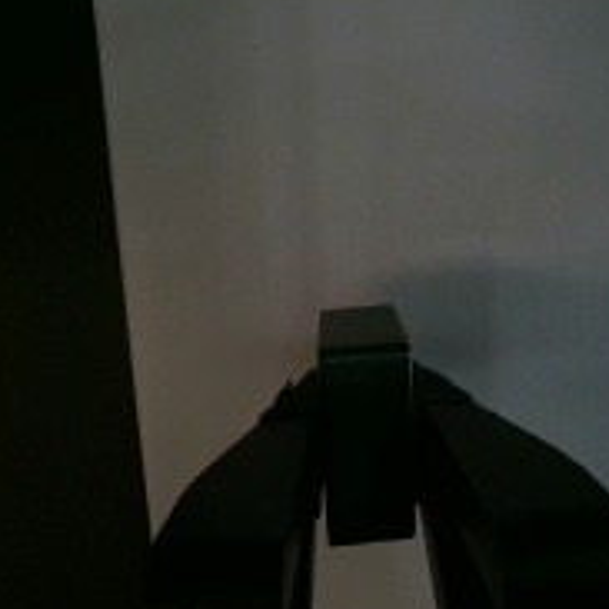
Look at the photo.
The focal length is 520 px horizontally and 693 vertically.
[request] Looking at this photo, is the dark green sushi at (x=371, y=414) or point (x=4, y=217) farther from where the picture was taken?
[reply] Point (x=4, y=217), by depth.
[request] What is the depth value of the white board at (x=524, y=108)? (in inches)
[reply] Close to 5.9 in.
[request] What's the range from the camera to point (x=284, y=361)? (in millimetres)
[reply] It's roughly 172 mm from the lens.
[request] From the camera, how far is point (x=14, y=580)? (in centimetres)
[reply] It's about 20.3 cm away.
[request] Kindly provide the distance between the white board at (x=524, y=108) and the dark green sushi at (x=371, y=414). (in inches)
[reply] roughly 3.5 in
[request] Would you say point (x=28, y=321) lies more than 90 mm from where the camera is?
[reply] Yes
